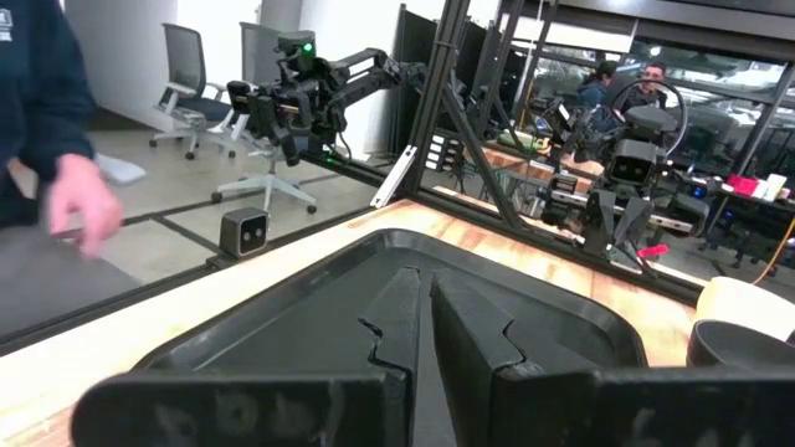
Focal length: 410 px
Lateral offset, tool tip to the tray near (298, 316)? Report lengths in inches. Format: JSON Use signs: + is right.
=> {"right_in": -4.2}
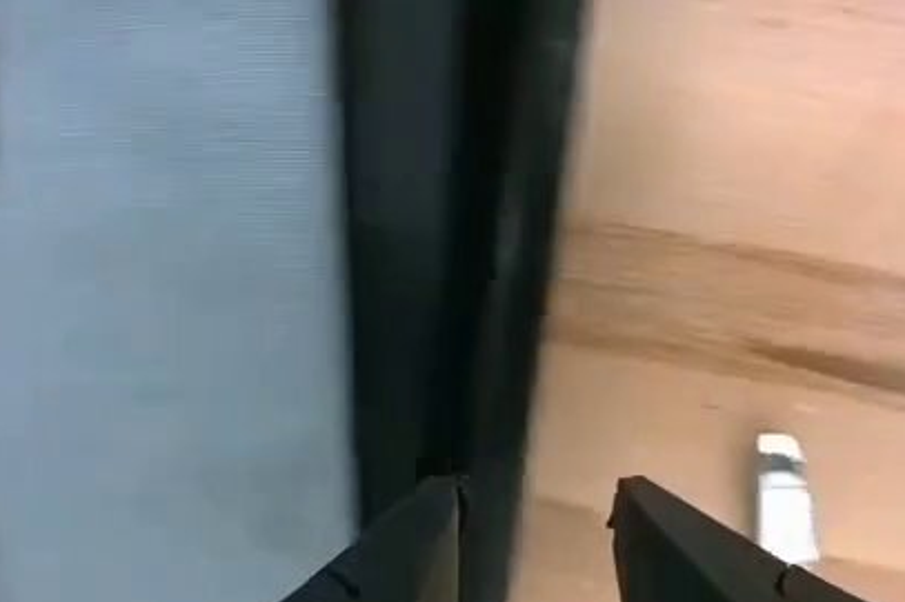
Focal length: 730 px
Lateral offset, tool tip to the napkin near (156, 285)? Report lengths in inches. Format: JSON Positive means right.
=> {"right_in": -2.9}
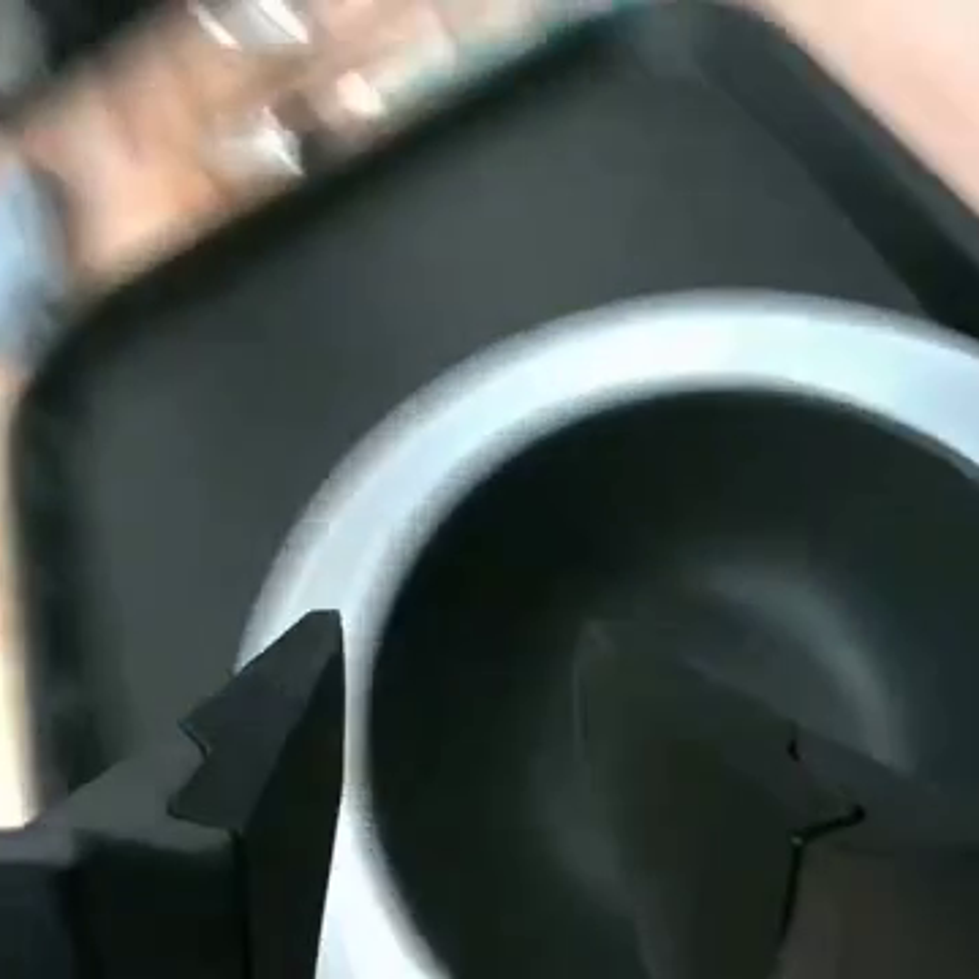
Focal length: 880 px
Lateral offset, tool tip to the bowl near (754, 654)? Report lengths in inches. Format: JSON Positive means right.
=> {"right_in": 4.0}
